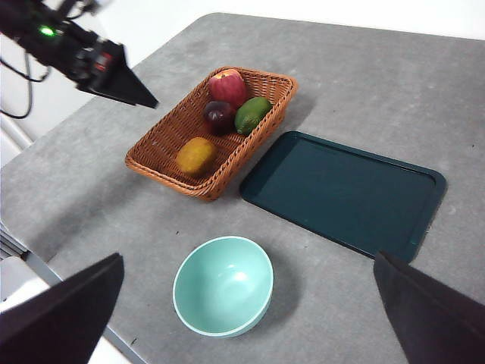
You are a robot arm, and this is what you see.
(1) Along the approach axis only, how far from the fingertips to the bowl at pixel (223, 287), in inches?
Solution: 10.1 inches
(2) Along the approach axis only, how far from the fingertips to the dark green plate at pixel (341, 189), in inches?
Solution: 14.0 inches
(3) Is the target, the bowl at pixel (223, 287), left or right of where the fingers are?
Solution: left
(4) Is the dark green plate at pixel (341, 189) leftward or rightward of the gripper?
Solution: right
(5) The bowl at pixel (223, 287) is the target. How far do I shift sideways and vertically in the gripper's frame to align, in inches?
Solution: left 1.3 inches, then down 8.4 inches
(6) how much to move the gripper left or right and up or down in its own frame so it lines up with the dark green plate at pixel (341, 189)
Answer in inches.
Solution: right 5.3 inches, then down 4.8 inches
